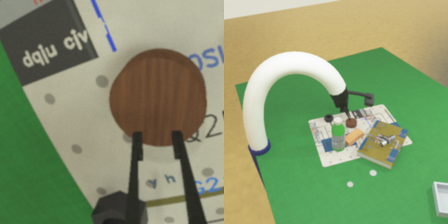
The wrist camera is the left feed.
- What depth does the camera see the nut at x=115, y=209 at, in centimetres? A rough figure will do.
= 19
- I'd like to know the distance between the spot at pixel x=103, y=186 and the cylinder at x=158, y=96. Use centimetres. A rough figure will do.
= 10
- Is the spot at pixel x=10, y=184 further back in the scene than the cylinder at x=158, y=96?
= Yes.
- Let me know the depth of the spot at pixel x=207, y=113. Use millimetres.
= 161
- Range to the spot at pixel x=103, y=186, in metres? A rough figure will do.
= 0.21
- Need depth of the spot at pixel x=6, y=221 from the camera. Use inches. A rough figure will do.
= 12
